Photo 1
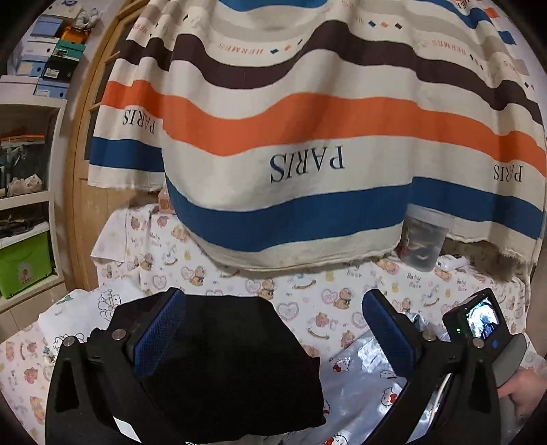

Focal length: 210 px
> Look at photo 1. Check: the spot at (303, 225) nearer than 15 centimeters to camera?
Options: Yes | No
No
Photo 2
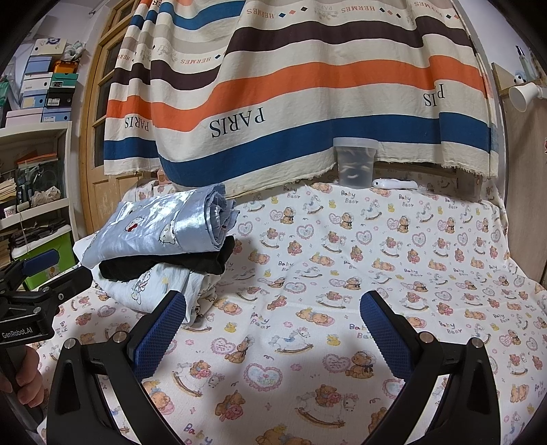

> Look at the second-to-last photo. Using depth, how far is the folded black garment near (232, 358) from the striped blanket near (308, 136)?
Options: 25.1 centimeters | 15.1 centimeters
25.1 centimeters
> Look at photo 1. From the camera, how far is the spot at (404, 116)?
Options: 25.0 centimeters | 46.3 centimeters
25.0 centimeters
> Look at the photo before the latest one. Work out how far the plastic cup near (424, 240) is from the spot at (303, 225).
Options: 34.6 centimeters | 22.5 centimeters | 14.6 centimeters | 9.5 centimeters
22.5 centimeters
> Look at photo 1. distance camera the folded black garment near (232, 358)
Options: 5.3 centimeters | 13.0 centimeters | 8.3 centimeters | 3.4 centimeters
13.0 centimeters
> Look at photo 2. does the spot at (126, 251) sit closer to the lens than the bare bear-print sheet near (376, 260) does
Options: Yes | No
Yes
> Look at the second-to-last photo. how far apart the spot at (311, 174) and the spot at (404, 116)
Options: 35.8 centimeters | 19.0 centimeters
19.0 centimeters
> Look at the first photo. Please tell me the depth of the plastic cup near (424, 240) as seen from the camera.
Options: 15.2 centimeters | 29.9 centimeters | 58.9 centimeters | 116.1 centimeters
29.9 centimeters
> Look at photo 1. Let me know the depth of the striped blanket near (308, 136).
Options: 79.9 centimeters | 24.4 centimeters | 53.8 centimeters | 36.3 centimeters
24.4 centimeters
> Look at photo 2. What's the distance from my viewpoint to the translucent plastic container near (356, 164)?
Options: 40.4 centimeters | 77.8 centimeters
40.4 centimeters
